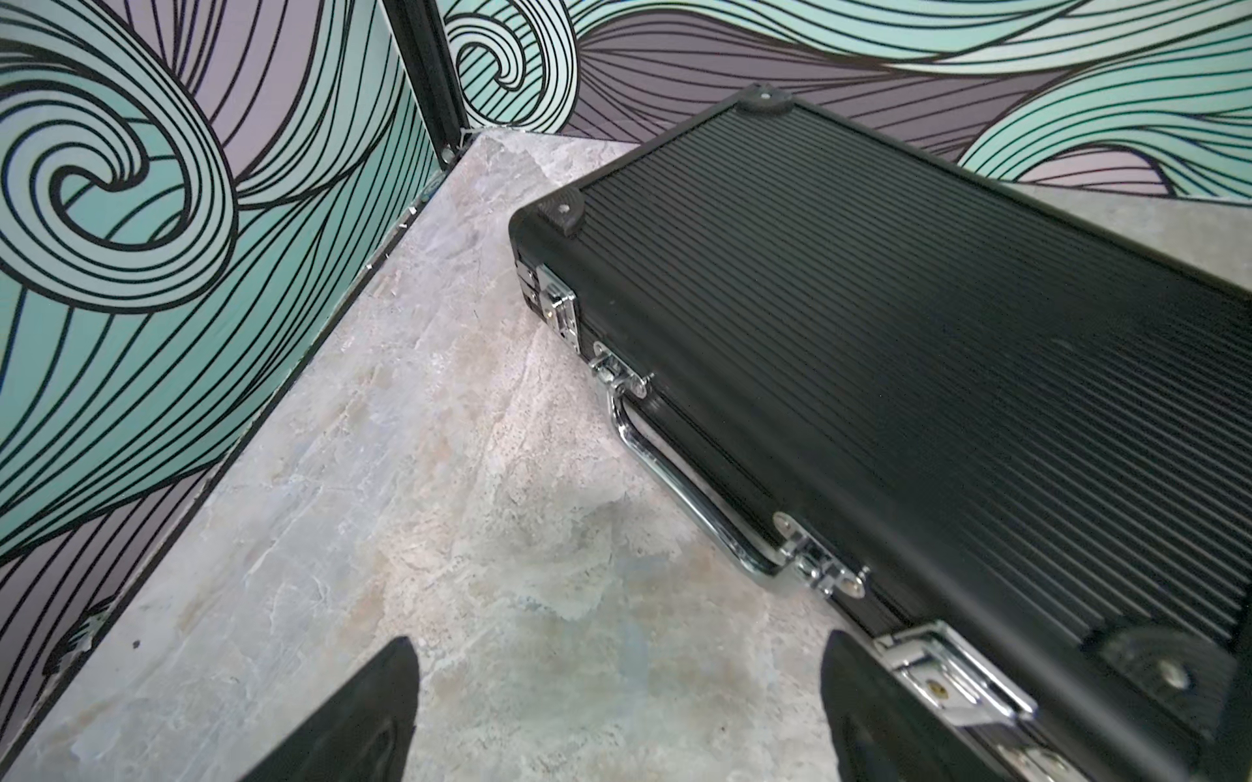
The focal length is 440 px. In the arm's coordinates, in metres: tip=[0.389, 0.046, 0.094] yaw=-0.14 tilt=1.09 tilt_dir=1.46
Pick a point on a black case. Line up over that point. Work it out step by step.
Black case: at (880, 337)
Going straight down, the gripper lands at: (629, 685)
Gap right in the image: about 0.104 m
Gap up in the image: about 0.107 m
Image right, in the arm's axes = (cos(yaw), sin(yaw)) = (cos(-0.14), sin(-0.14)) = (0.990, -0.140)
Image up, in the arm's axes = (-sin(yaw), cos(yaw)) = (0.140, 0.990)
Move = gap right * image right + gap up * image up = 0.104 * (0.990, -0.140) + 0.107 * (0.140, 0.990) = (0.118, 0.091) m
New position = tip + move = (0.389, 0.046) + (0.118, 0.091) = (0.507, 0.137) m
Length of the move = sqrt(0.118^2 + 0.091^2) = 0.149 m
Already lined up (within 0.02 m)? 0.149 >= 0.02, so no
